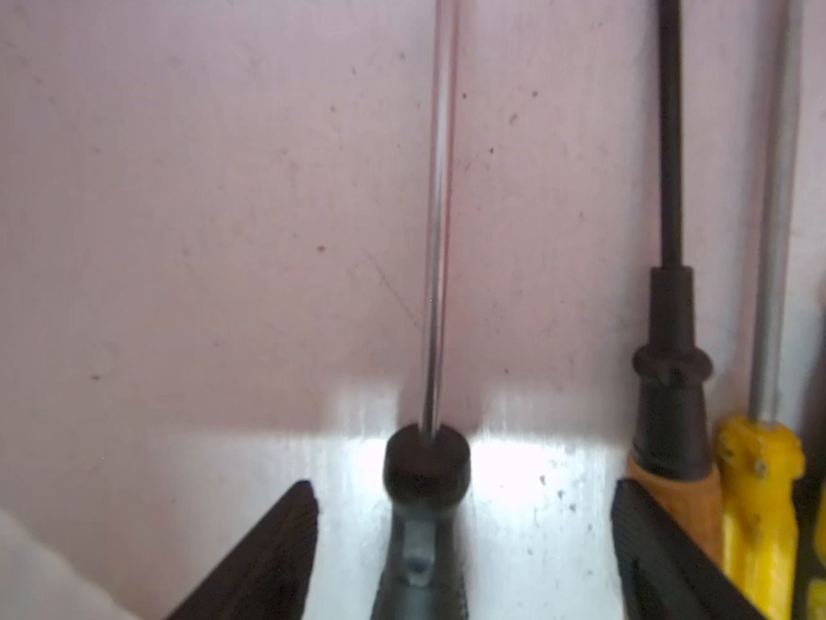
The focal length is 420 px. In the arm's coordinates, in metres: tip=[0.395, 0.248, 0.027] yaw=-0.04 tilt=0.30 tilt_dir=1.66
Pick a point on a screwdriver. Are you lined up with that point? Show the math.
Screwdriver: at (426, 464)
Where the gripper would land: (480, 464)
Error right in the picture ≈ -0.011 m
Error up in the picture ≈ 0.012 m
Picture right, in the arm's axes = (cos(yaw), sin(yaw)) = (cos(-0.04), sin(-0.04)) = (0.999, -0.040)
Picture up, in the arm's axes = (-sin(yaw), cos(yaw)) = (0.040, 0.999)
Move = error right * picture right + error up * picture up = -0.011 * (0.999, -0.040) + 0.012 * (0.040, 0.999) = (-0.011, 0.012) m
New position = tip + move = (0.395, 0.248) + (-0.011, 0.012) = (0.384, 0.260) m
Length of the move = sqrt((-0.011)^2 + 0.012^2) = 0.016 m
Lined up (within 0.02 m)? 0.016 < 0.02, so yes
